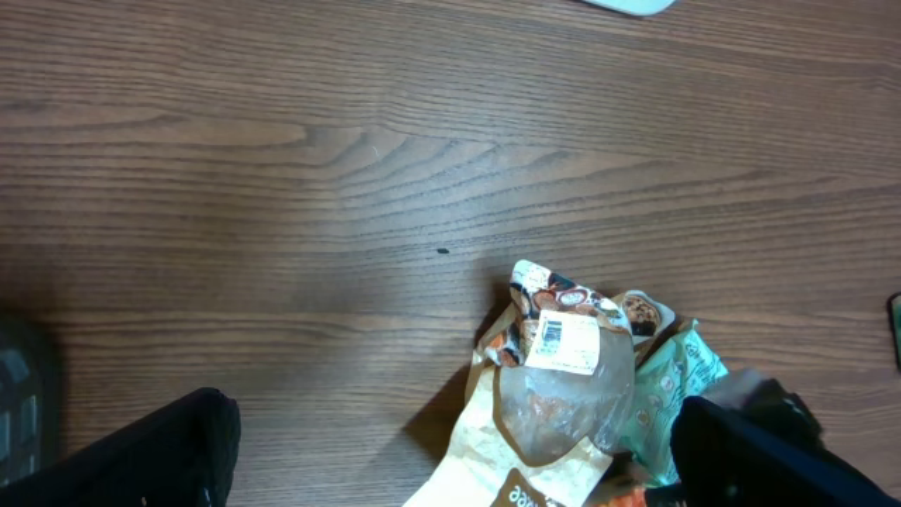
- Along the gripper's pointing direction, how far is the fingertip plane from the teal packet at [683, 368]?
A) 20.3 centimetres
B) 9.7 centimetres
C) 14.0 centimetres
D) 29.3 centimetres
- A)
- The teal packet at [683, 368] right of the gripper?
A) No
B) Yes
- B)
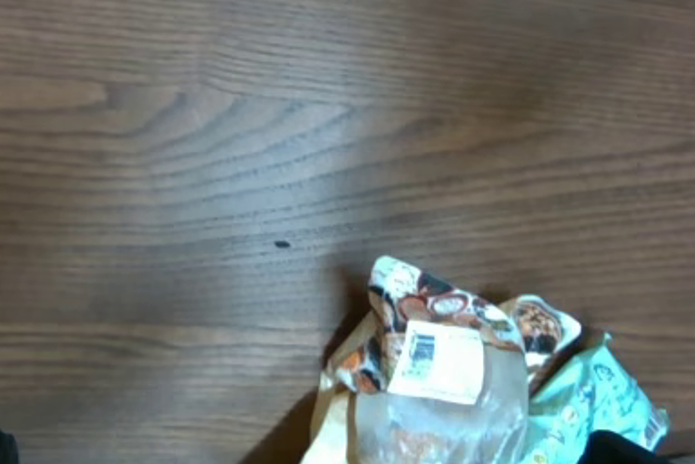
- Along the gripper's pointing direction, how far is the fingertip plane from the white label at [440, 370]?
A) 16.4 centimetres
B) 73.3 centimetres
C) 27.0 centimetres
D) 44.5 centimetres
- A)
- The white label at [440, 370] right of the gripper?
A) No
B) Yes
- B)
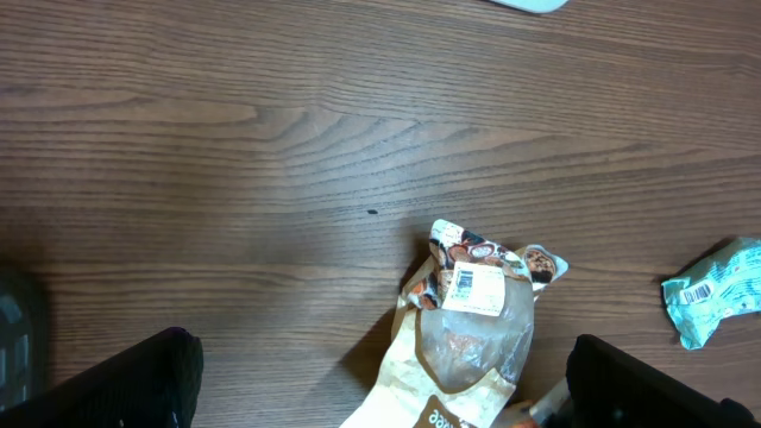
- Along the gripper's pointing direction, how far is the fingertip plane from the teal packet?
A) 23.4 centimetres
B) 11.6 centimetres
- A)
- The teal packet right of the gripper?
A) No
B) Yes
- B)
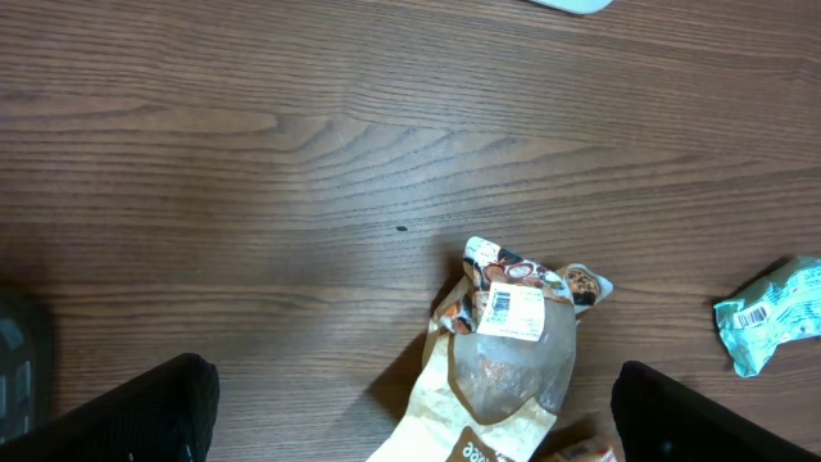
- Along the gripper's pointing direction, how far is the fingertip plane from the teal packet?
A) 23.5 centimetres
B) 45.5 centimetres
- A)
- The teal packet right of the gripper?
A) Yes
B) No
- A)
